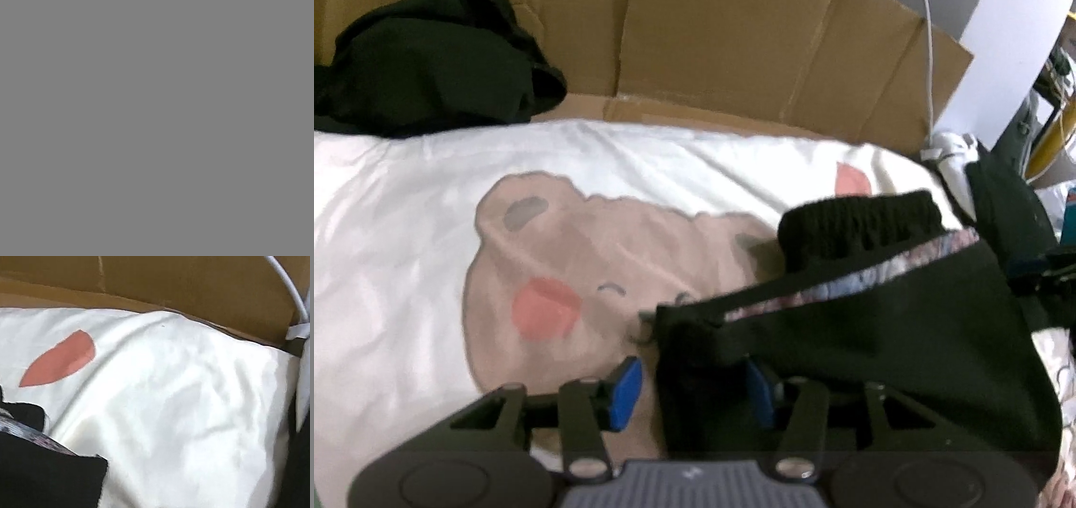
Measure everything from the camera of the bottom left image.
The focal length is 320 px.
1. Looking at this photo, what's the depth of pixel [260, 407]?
Looks like 26.3 cm.
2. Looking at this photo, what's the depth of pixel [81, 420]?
Looks like 24.8 cm.
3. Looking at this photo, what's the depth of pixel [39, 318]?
Looks like 33.8 cm.
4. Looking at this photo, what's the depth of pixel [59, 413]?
Looks like 25.4 cm.
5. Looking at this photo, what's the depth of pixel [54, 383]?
Looks like 27.5 cm.
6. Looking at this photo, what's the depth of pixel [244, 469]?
Looks like 22.8 cm.
